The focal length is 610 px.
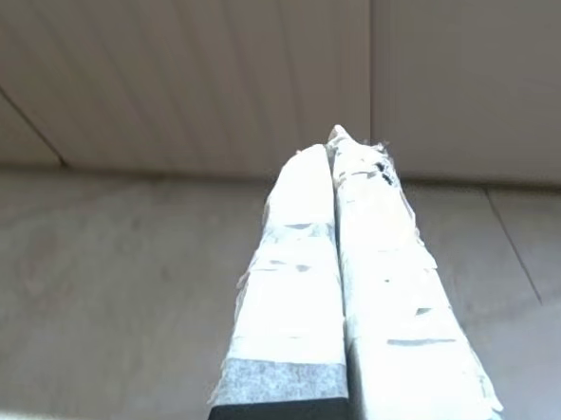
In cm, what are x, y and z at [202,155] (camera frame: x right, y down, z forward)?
(-10.0, -7.0, 78.1)

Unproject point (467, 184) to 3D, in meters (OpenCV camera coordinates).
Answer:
(0.251, -0.035, 0.820)

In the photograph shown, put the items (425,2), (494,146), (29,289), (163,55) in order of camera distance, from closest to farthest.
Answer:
1. (425,2)
2. (163,55)
3. (494,146)
4. (29,289)

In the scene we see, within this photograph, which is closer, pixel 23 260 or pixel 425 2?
pixel 425 2

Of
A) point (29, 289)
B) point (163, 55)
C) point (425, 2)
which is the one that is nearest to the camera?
point (425, 2)

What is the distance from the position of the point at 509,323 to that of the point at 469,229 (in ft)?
0.42

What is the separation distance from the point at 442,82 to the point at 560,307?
330 millimetres

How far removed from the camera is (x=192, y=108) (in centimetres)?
68.2

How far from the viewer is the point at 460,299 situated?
755mm

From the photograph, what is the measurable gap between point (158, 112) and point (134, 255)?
23.3 cm

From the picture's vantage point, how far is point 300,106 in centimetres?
65.0

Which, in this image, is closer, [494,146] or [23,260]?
[494,146]

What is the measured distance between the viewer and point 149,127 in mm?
731

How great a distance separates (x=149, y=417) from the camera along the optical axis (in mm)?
740

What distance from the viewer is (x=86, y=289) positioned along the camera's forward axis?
2.703 ft

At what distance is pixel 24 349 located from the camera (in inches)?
31.45

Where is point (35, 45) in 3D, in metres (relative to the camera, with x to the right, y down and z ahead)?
(-0.246, -0.166, 0.607)

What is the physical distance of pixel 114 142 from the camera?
77.9cm

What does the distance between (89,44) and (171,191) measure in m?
0.31

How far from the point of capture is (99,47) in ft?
1.97

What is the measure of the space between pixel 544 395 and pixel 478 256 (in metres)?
0.18

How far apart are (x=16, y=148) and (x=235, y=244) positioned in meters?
0.33

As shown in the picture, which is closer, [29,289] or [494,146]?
[494,146]
